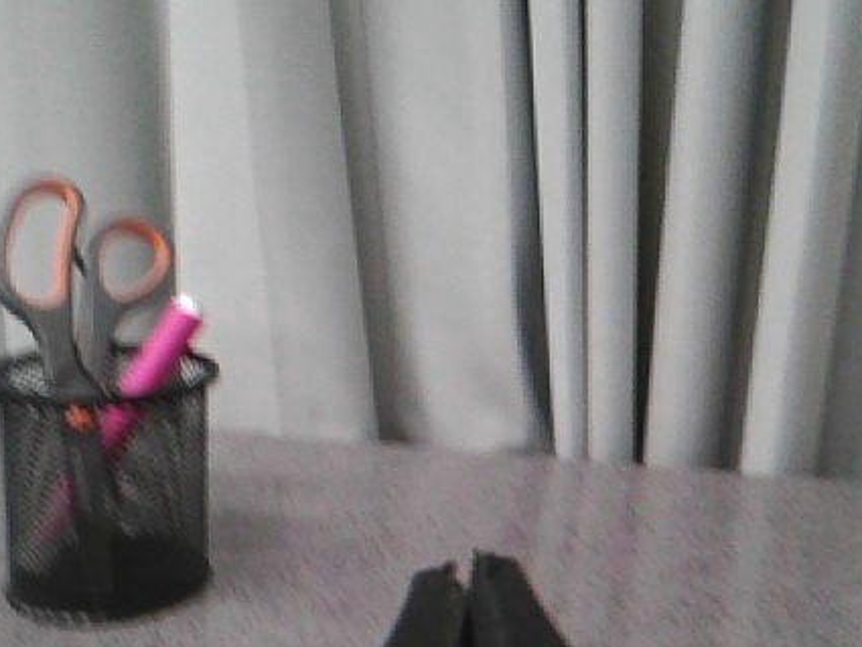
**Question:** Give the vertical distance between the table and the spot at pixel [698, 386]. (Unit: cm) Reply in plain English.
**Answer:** The spot at pixel [698, 386] is 4.7 cm above the table.

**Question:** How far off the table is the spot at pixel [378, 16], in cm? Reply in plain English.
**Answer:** Measured up from the table, the spot at pixel [378, 16] is at 26.0 cm.

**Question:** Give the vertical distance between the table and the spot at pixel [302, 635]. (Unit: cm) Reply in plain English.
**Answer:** Relative to the table, the height of the spot at pixel [302, 635] is 0.0 cm.

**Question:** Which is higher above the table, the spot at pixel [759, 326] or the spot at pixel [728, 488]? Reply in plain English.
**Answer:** Of the spot at pixel [759, 326] and the spot at pixel [728, 488], the spot at pixel [759, 326] is higher.

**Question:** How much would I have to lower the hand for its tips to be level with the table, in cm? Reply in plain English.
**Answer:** The tool tip's height over the table is 13.8 cm.

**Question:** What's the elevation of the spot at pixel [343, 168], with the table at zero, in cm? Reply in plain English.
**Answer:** Relative to the table, the height of the spot at pixel [343, 168] is 16.9 cm.

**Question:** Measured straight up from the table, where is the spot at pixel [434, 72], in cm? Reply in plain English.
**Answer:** Relative to the table, the height of the spot at pixel [434, 72] is 22.8 cm.

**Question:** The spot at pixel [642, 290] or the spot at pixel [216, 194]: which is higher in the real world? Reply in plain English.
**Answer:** The one that's higher is the spot at pixel [216, 194].

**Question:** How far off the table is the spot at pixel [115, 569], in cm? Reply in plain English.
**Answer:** Measured up from the table, the spot at pixel [115, 569] is at 2.1 cm.

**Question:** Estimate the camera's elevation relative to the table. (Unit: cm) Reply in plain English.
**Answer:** The lens's height over the table is 19.6 cm.

